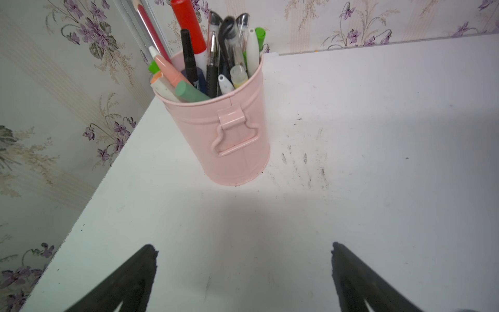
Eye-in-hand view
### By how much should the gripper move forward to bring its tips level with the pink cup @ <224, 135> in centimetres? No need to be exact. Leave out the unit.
7

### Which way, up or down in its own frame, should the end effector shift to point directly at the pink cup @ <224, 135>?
up

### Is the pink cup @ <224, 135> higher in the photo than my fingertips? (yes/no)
yes

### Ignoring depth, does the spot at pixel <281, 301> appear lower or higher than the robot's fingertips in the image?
lower

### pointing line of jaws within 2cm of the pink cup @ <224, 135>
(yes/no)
no

